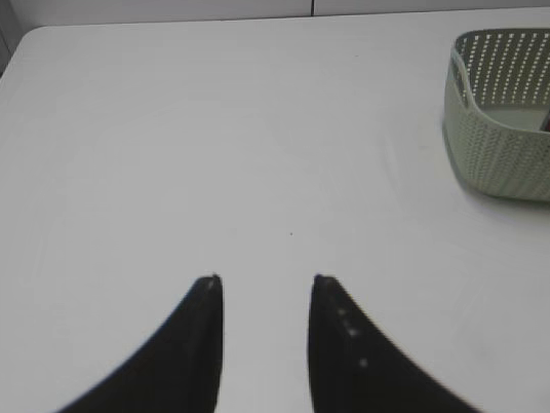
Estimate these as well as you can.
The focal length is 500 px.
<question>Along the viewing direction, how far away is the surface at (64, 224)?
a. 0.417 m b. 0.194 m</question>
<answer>a</answer>
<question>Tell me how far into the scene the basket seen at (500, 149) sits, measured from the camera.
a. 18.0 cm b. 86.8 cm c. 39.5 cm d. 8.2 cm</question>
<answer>c</answer>
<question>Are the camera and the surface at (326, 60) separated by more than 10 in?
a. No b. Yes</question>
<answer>b</answer>
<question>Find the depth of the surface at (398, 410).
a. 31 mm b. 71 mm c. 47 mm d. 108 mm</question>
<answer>b</answer>
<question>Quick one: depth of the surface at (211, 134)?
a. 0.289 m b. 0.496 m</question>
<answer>b</answer>
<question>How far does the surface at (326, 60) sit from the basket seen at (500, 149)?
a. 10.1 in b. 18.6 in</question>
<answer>a</answer>
